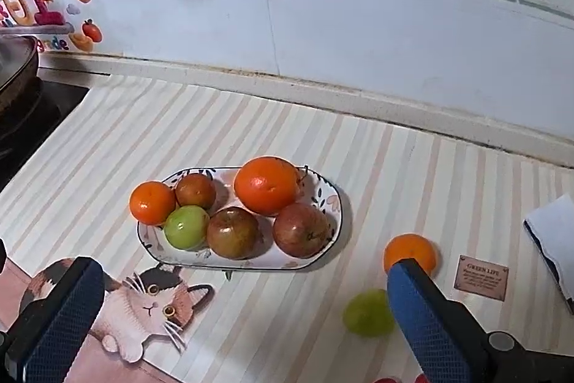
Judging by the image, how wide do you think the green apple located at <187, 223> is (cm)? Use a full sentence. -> The span of the green apple located at <187, 223> from edge to edge is 5.4 cm.
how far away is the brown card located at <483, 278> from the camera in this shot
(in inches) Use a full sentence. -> In this image, the depth of the brown card located at <483, 278> is roughly 15.5 in.
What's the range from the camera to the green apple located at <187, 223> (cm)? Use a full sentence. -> From the viewpoint of this photo, the green apple located at <187, 223> is 46.6 cm away.
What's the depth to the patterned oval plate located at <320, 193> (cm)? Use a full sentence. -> From the lens, the patterned oval plate located at <320, 193> is about 51.0 cm away.
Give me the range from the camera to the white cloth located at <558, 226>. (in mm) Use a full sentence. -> The white cloth located at <558, 226> lies at roughly 388 mm from the camera.
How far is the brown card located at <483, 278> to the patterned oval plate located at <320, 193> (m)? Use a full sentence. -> The straight-line distance between the brown card located at <483, 278> and the patterned oval plate located at <320, 193> is 0.254 m.
